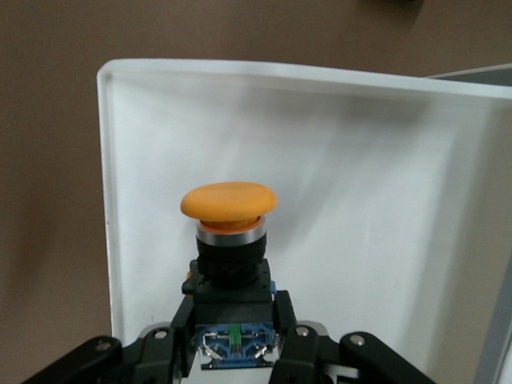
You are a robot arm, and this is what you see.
From one end to the other, the yellow cap is roughly 3.9 cm.
The depth at the yellow cap is 12.4 cm.
